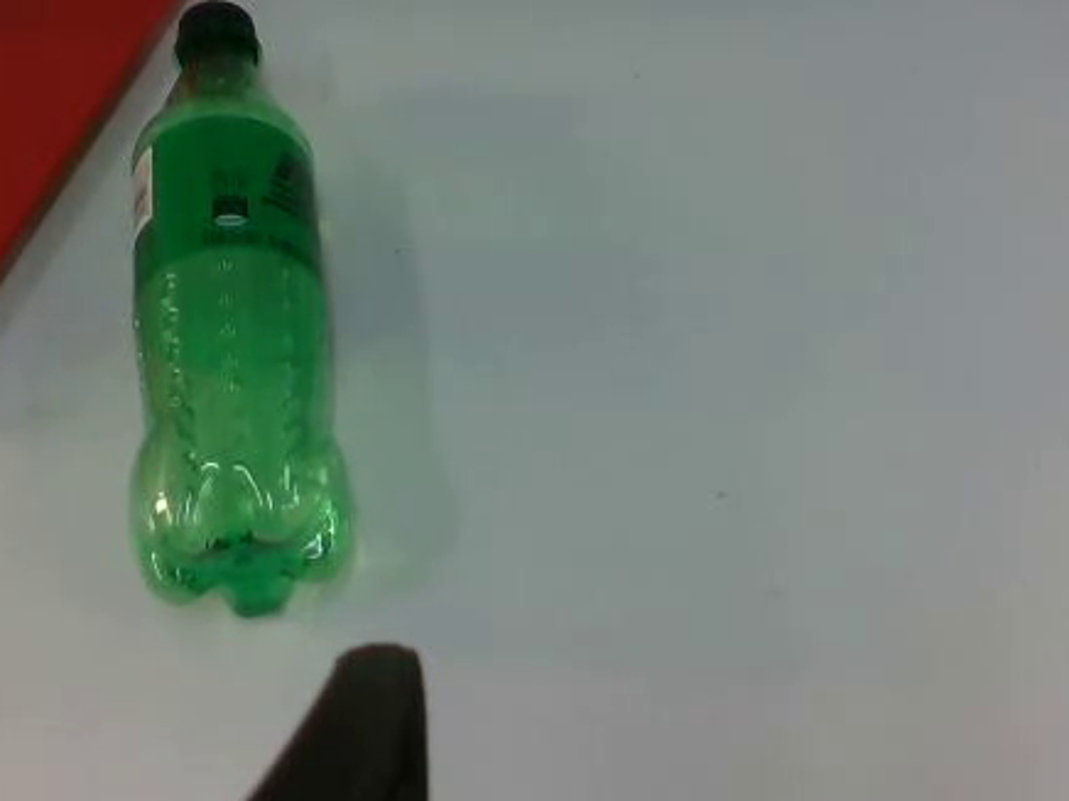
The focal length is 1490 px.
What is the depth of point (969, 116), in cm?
56.7
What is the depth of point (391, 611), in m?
0.437
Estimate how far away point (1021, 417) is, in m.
0.477
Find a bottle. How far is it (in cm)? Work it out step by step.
Location: (239, 471)
Opposite edges: (136, 308), (327, 308)
Span in the image = 327 - 136 = 191 px
Actual span ~ 5.7 cm
Distance from the camera = focal length * actual span / span in the image = 1490 * 5.7 / 191 = 44.5 cm
